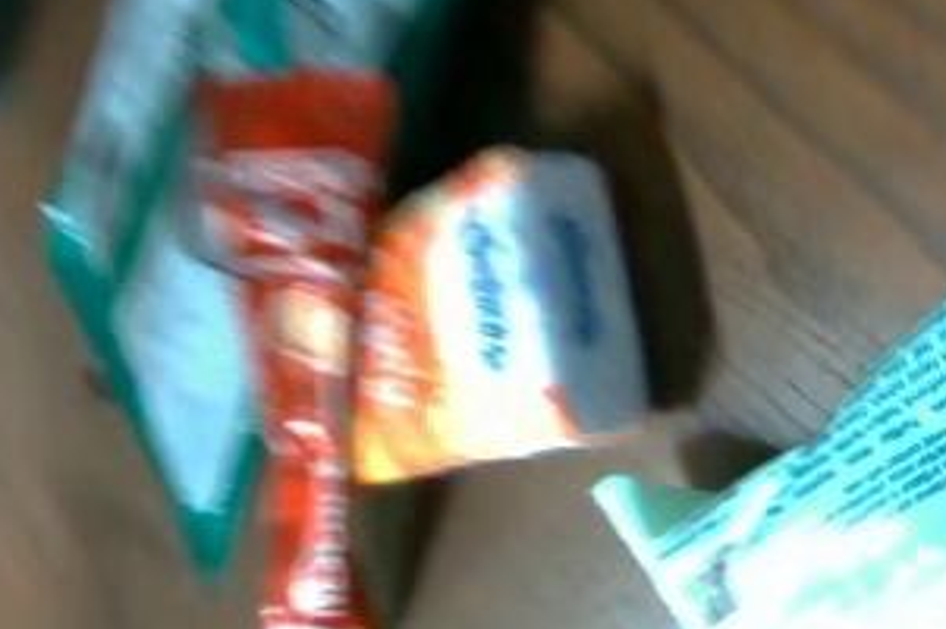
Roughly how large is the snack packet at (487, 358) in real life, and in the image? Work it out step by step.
True size ≈ 5.2 cm
Endpoints: (453, 175), (506, 457)
Apparent size = sqrt((506 - 453)^2 + (457 - 175)^2) = 287 px
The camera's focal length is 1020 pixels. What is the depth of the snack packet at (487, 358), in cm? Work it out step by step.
Depth = focal length * true size / apparent size = 1020 * 5.2 / 287 = 18.5 cm
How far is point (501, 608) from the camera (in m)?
0.236
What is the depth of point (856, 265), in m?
0.172
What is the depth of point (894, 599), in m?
0.140
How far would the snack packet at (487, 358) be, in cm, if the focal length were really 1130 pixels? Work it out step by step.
Depth = focal length * true size / apparent size = 1130 * 5.2 / 287 = 20.5 cm
